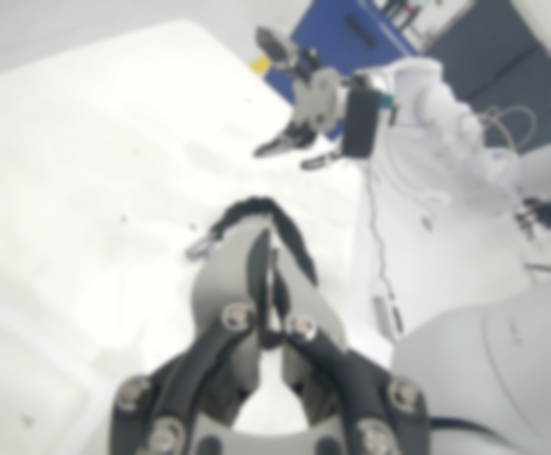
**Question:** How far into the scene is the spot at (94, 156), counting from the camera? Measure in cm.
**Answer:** Roughly 35.8 cm

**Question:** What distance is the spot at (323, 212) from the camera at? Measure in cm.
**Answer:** Roughly 59.5 cm

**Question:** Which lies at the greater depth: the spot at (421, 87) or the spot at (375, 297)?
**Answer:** The spot at (375, 297)

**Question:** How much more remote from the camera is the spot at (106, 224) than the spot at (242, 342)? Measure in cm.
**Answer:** Roughly 23.8 cm

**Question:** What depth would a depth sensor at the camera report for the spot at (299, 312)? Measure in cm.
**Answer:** Roughly 9.2 cm

